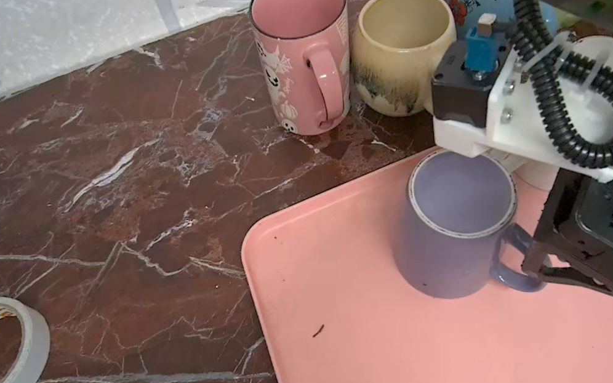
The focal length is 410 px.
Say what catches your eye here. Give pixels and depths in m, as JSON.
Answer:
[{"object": "screwed white bracket", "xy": [493, 125], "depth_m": 0.205}, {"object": "blue plug", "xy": [480, 45], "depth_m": 0.199}]

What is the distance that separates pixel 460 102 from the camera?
214 mm

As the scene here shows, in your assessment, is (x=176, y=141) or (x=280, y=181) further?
(x=176, y=141)

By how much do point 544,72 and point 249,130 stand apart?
337 millimetres

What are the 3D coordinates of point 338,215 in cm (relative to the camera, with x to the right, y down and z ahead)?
(3.0, 2.3, 39.6)

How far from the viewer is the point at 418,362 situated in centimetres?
31.4

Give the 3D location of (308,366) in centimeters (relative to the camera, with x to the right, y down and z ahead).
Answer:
(0.1, 13.3, 32.3)

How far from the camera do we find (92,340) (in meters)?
0.365

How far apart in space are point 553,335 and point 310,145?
278mm

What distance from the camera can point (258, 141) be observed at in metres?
0.465

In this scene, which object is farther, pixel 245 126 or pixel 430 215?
pixel 245 126

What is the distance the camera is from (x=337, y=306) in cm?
34.6

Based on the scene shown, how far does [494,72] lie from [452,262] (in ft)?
0.447

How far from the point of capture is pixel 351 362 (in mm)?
320

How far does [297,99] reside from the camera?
410 millimetres

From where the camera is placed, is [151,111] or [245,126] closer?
[245,126]

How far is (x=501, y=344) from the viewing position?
31.2cm

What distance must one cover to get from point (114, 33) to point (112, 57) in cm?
4.3
